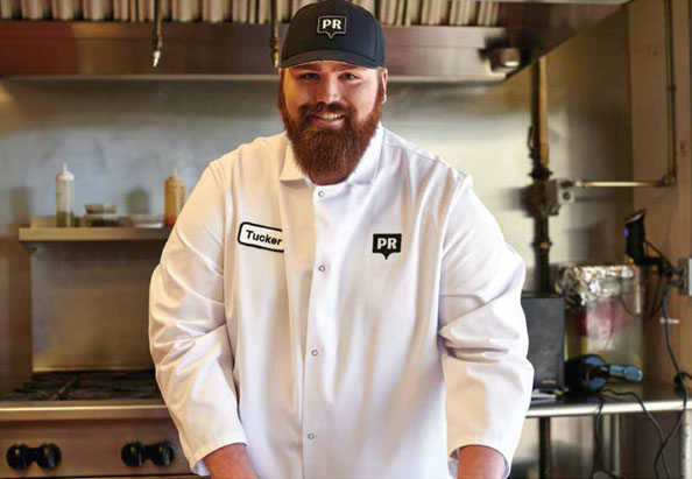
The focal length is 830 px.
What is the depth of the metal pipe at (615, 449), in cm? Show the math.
Edges: (615, 414), (614, 475)
Real span: about 20.4 cm
Span in the image = sqrt((615 - 614)^2 + (475 - 414)^2) = 61 px
Depth = focal length * real span / span in the image = 830 * 20.4 / 61 = 277.6 cm
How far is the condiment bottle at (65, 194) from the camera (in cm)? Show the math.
Edges: (64, 163), (64, 227)
Real span: about 19.7 cm
Span in the image = 227 - 163 = 64 px
Depth = focal length * real span / span in the image = 830 * 19.7 / 64 = 255.5 cm
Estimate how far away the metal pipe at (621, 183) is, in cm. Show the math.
Edges: (575, 184), (666, 183)
Real span: about 28.9 cm
Span in the image = sqrt((666 - 575)^2 + (184 - 183)^2) = 91 px
Depth = focal length * real span / span in the image = 830 * 28.9 / 91 = 263.6 cm
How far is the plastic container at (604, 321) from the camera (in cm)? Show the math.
Edges: (610, 265), (610, 363)
Real span: about 31.2 cm
Span in the image = 363 - 265 = 98 px
Depth = focal length * real span / span in the image = 830 * 31.2 / 98 = 264.2 cm
